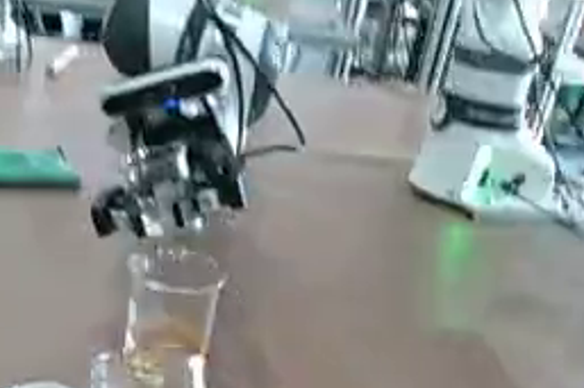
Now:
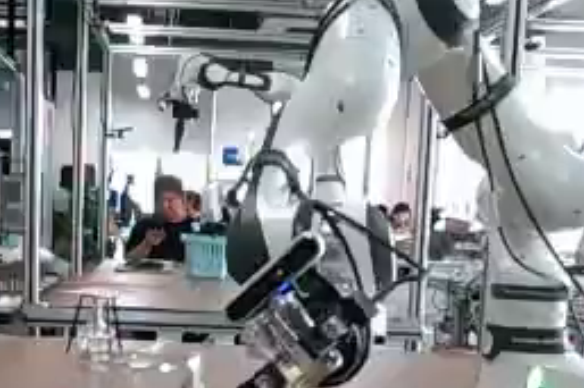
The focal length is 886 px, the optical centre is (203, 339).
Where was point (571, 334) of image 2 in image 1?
[527, 110]
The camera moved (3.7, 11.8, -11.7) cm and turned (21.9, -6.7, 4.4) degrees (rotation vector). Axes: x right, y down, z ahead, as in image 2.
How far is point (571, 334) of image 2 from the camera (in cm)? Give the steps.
Same point in image 1: (527, 110)
Lens distortion: small
With the camera's turn undone = (527, 110) rotated by (-21.9, 6.7, -4.4) degrees = (633, 423)
Parallax in y = 423 - 334 = 89 px
Pixels from centre = 423 - 339 = 84 px
Depth = (focal length * move down - pixels from centre * move ahead) / parallax = (886 * 11.8 - 84 * (-11.7)) / 89 = (10454.8 - (-982.8)) / 89 = 11437.6 / 89 = 128.5 cm
